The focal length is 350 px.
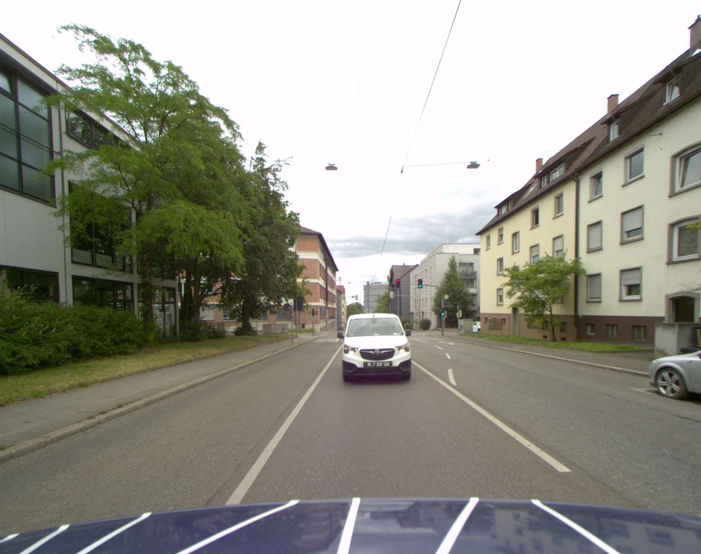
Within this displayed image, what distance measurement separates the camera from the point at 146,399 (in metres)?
7.40

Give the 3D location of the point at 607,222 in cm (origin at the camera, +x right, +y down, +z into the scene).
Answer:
(1398, -289, 1925)

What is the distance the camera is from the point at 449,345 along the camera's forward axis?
24.4m

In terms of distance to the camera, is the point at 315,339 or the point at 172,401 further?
the point at 315,339

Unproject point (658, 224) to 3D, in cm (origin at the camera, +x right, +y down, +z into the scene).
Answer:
(1393, -230, 1593)

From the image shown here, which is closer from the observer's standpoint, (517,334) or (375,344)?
(375,344)

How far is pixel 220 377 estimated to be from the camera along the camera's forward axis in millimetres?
10336

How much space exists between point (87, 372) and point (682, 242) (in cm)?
2320

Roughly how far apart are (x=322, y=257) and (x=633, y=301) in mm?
48470

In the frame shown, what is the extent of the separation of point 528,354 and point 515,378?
26.2ft

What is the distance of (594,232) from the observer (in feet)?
66.8

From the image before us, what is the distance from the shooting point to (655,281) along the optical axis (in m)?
15.8

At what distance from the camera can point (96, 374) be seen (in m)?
9.70

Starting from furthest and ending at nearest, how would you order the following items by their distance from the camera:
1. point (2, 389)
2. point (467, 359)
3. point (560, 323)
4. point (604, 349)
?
point (560, 323)
point (604, 349)
point (467, 359)
point (2, 389)

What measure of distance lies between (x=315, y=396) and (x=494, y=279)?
103ft

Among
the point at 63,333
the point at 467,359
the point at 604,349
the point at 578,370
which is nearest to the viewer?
the point at 63,333

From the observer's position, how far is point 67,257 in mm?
15484

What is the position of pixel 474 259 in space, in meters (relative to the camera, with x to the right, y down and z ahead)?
(21.10, -2.67, 59.94)

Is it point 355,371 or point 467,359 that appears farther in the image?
point 467,359

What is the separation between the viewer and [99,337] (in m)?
12.2

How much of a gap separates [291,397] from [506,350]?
15424 mm

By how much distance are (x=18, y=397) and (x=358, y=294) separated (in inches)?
1967

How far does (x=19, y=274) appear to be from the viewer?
43.4ft
